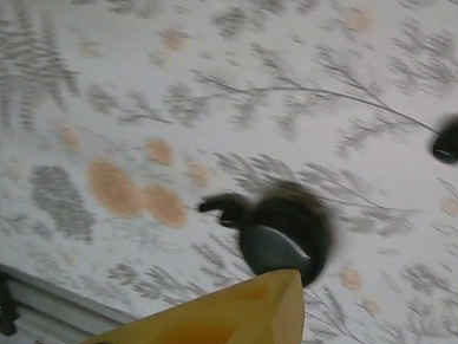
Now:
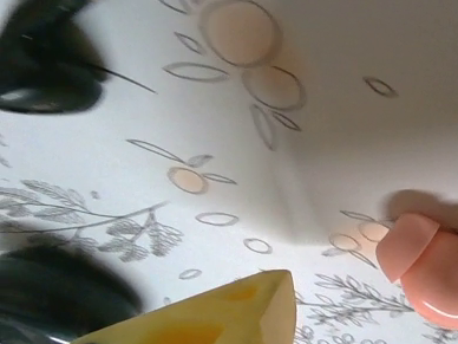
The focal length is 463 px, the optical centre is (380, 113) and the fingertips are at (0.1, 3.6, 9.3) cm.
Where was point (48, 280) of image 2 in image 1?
[299, 216]
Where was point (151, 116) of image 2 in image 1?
out of view
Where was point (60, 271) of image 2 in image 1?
[302, 214]
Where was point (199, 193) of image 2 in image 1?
[450, 215]
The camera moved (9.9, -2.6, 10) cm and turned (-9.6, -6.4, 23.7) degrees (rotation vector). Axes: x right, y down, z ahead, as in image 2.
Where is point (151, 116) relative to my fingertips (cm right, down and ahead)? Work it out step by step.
Match in image 1: out of view, so can't triangulate
Depth by eye ≈ 8.4 cm
Right of the camera = (x − centre x) × depth / focal length = (151 − 380) × 8.4 / 463 = -4.2 cm
Down from the camera = (y − centre y) × depth / focal length = (116 − 113) × 8.4 / 463 = 0.1 cm
From the fingertips = (right, down, depth) − fingertips = (-4.2, 0.1, 8.4) − (0.1, 3.6, 9.3) = (-4.3, -3.5, -0.9) cm
If I closed now, would that point be between the fingertips? no
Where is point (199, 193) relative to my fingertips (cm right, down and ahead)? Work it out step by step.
Match in image 1: (450, 215)
Lens distortion: small
Without the rotation = (450, 215) rotated by (9.6, 6.4, -23.7) degrees = (521, 92)
Disparity in x = 521 − 199 = 322 px
Pixels from centre = 521 − 380 = 141 px
Depth = (focal length × move right − pixels from centre × move ahead) / disparity = (463 × 9.9 − 141 × 10) / 322 = (4583.7 − 1410) / 322 = 3173.7 / 322 = 9.9 cm
Right of the camera = (x − centre x) × depth / focal length = (199 − 380) × 9.9 / 463 = -3.9 cm
Down from the camera = (y − centre y) × depth / focal length = (193 − 113) × 9.9 / 463 = 1.7 cm
From the fingertips = (right, down, depth) − fingertips = (-3.9, 1.7, 9.9) − (0.1, 3.6, 9.3) = (-4.0, -1.9, 0.6) cm
If I closed now, would that point be between the fingertips? maybe
